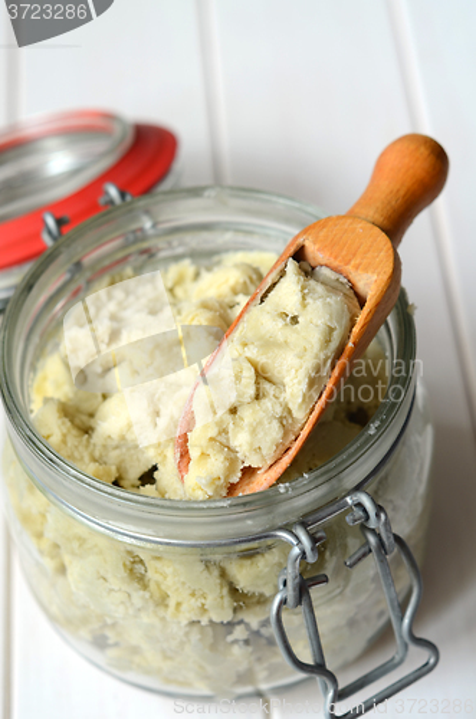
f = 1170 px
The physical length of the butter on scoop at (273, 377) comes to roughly 62 mm.
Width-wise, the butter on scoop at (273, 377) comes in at 24 mm.
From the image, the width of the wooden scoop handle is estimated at 17 mm.
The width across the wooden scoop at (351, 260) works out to 30 mm.
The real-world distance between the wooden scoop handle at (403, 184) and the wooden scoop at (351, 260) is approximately 28 mm.
